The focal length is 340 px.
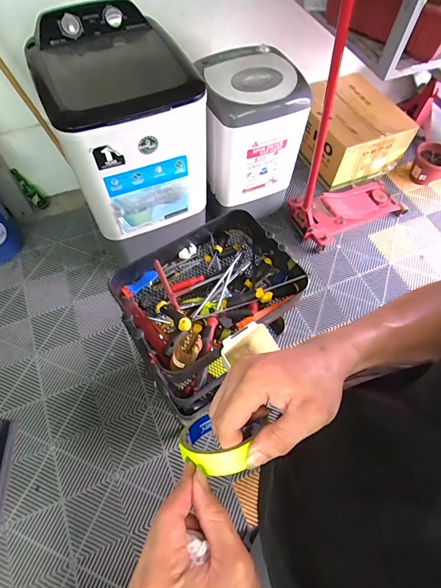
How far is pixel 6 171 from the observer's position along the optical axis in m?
1.678

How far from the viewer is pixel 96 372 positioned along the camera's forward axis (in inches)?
57.73

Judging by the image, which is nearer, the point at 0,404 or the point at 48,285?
the point at 0,404

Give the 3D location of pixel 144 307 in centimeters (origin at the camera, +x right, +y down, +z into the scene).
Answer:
(-19.3, 3.5, 85.5)

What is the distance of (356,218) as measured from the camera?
1825 millimetres

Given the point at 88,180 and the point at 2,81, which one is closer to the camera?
the point at 88,180

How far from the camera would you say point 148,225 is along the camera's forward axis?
1.433 metres

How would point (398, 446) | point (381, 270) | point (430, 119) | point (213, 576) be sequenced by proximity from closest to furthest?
point (213, 576)
point (398, 446)
point (381, 270)
point (430, 119)

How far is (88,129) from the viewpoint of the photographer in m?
1.004

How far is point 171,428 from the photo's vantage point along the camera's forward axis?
1.360 m

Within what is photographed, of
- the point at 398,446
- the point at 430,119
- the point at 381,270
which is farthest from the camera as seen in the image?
the point at 430,119

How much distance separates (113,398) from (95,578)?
58.5cm

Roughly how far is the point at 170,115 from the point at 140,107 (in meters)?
0.100

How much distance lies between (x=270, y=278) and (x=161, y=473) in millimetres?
896

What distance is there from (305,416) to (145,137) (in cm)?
107.2

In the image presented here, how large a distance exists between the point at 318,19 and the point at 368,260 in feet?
3.559

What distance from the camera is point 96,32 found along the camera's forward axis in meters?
1.194

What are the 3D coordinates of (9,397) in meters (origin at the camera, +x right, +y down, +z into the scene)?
(-0.874, 0.430, 1.409)

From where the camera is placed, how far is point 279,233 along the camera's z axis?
179.6 cm

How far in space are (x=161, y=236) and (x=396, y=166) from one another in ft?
5.049

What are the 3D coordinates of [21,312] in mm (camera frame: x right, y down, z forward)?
(-932, 87, 1586)

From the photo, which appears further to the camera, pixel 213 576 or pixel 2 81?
pixel 2 81

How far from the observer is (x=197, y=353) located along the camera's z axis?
2.333 ft
